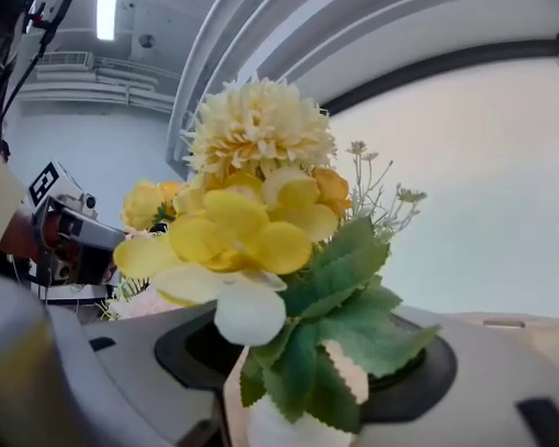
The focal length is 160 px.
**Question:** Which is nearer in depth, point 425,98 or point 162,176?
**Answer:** point 425,98

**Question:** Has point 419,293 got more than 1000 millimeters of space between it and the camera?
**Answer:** nope

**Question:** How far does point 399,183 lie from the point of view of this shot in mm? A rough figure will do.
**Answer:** 662 millimeters

